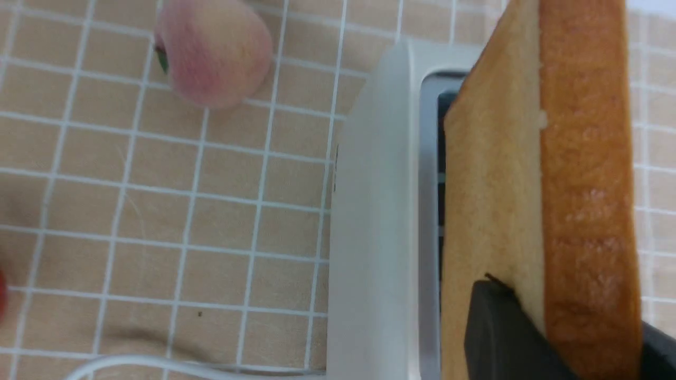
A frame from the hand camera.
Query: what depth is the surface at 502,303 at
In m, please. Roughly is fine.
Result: About 0.10m
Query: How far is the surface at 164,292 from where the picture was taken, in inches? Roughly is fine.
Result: About 13in
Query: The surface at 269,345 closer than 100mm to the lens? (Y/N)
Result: N
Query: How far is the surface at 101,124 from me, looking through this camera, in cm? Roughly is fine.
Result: About 34cm
